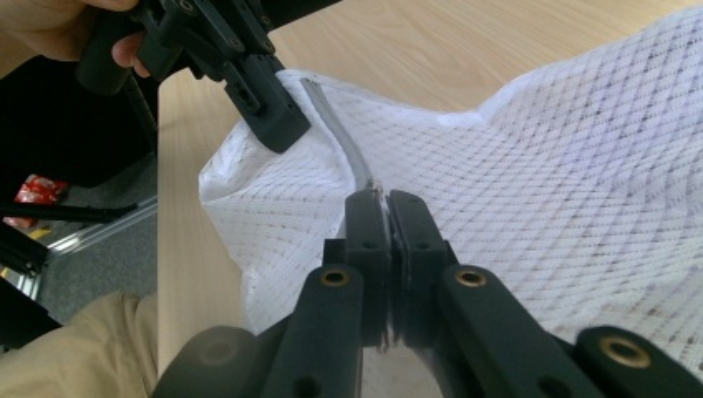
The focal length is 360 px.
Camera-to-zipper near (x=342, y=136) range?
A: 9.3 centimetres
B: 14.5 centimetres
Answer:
B
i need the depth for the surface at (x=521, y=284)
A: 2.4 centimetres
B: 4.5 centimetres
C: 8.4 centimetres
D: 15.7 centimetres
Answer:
D
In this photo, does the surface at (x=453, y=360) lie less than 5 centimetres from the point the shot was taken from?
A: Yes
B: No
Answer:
B
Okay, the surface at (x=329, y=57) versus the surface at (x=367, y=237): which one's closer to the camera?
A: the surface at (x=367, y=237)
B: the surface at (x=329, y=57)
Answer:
A
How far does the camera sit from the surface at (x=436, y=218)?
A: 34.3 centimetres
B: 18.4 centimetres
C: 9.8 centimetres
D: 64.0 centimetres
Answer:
B
